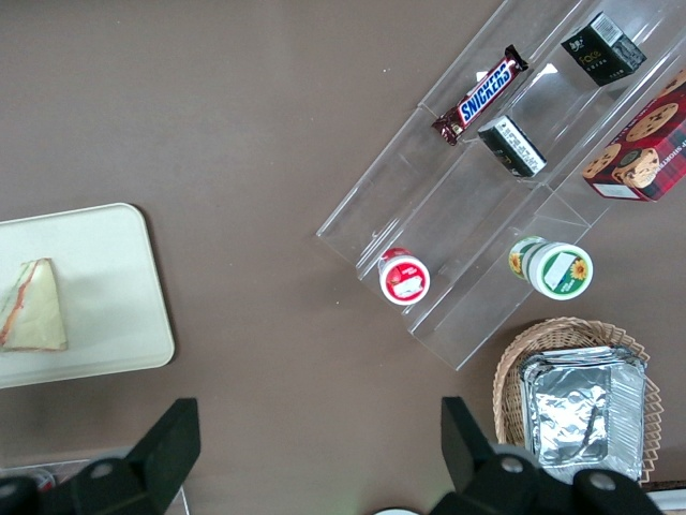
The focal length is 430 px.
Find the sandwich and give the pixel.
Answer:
[32,311]

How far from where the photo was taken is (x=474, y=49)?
55.3 centimetres

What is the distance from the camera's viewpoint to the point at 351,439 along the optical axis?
0.66 metres

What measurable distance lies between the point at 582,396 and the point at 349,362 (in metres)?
0.32

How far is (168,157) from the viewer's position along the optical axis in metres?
0.59

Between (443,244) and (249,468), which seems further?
(249,468)

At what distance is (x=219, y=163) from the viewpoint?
587 mm

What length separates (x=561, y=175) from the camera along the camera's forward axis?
0.55 metres

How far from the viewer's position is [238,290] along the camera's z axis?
62.0cm

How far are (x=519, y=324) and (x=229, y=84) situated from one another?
531 mm

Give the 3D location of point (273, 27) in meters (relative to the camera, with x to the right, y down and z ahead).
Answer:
(-0.098, -0.294, 0.554)

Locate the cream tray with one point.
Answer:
(108, 291)

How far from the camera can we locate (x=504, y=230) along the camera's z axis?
0.59 m

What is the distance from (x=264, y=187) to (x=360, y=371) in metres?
0.31

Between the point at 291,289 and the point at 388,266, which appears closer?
the point at 388,266

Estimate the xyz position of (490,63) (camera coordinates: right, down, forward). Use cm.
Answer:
(18.2, -24.6, 55.2)

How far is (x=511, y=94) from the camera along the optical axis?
502 millimetres

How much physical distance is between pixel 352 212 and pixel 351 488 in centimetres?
43.7

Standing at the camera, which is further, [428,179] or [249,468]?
[249,468]
